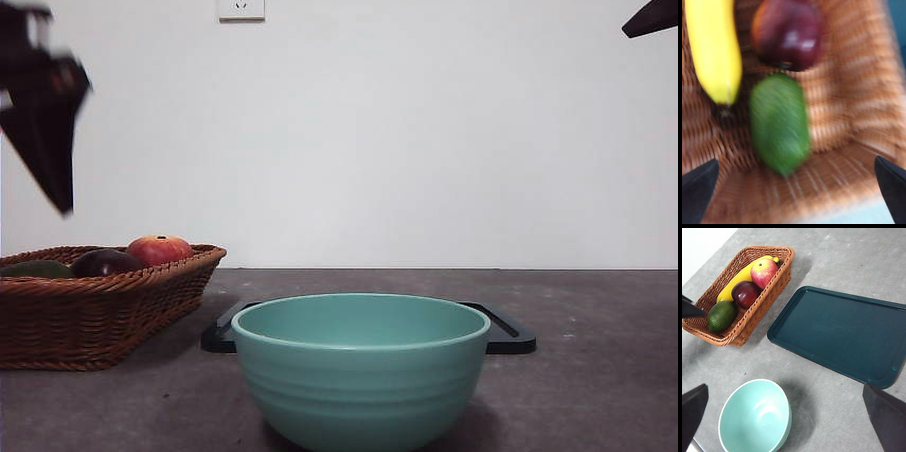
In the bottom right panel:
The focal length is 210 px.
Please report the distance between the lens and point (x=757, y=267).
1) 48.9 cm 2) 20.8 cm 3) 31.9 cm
1
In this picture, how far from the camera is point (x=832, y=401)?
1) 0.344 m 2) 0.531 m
1
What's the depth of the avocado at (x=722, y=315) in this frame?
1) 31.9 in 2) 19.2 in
2
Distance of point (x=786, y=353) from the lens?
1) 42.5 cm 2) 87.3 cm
1
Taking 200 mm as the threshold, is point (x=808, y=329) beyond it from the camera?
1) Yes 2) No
1
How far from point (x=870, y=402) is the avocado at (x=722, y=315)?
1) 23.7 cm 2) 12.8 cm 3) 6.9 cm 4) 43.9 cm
4
